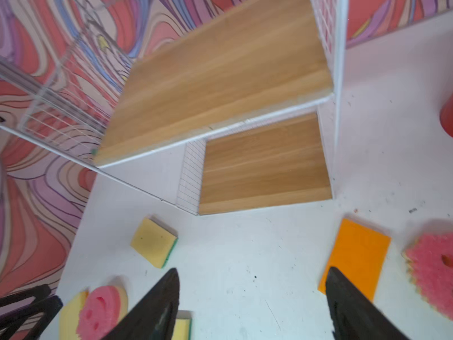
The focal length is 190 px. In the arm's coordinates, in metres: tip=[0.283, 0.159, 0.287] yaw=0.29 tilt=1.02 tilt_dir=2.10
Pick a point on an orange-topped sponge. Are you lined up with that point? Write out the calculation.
Orange-topped sponge: at (361, 246)
Where the gripper would land if lowered vertically: (311, 282)
Offset right in the image ≈ 0.086 m
Offset up in the image ≈ 0.047 m
Image right, in the arm's axes = (cos(yaw), sin(yaw)) = (cos(0.29), sin(0.29)) = (0.958, 0.286)
Image up, in the arm's axes = (-sin(yaw), cos(yaw)) = (-0.286, 0.958)
Move = offset right * image right + offset up * image up = 0.086 * (0.958, 0.286) + 0.047 * (-0.286, 0.958) = (0.069, 0.070) m
Goal = tip + move = (0.283, 0.159) + (0.069, 0.070) = (0.352, 0.229) m
Distance to move = sqrt(0.069^2 + 0.070^2) = 0.098 m
Lined up (within 0.02 m)? 0.098 >= 0.02, so no
